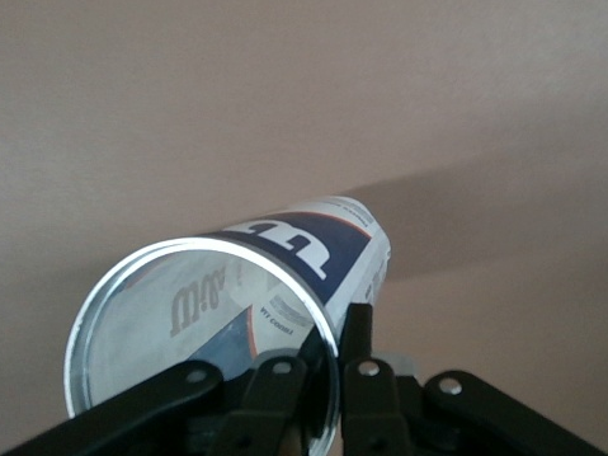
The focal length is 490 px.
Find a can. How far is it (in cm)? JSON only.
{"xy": [236, 294], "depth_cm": 21.3}
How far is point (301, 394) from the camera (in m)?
0.10
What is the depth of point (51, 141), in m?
0.34
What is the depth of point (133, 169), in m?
0.35
